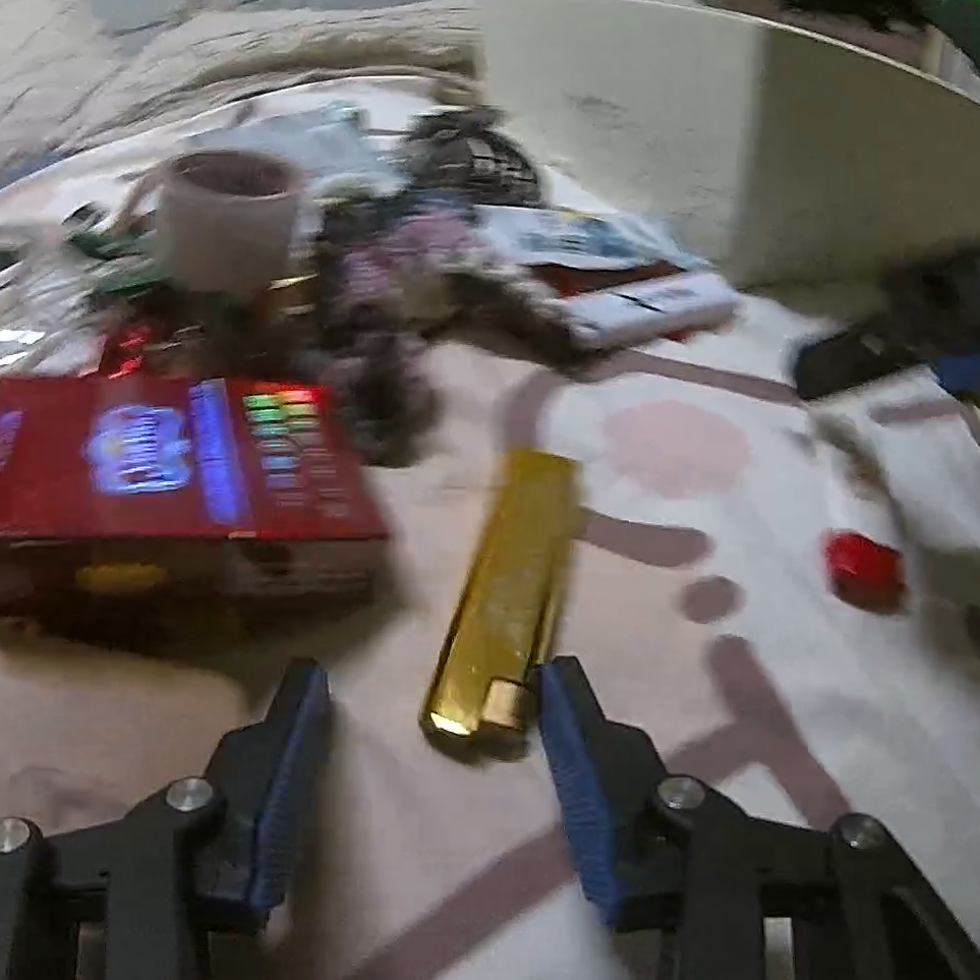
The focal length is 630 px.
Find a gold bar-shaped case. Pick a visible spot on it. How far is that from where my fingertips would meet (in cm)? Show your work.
Where the fingertips would meet: pixel (425, 680), depth ~ 13.1 cm
Gold bar-shaped case: pixel (481, 707), depth ~ 11.3 cm
Ahead = object depth - fingertip depth = 11.3 - 13.1 = -1.8 cm
Right of the fingertips ~ 1.1 cm
Down from the fingertips ~ 0.1 cm
Total distance = sqrt(ahead**2 + right**2 + down**2) = sqrt((-1.8)**2 + 1.1**2 + 0.1**2) = 2.1 cm
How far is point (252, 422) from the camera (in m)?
0.13
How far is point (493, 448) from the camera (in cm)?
16.8
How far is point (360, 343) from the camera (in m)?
0.16
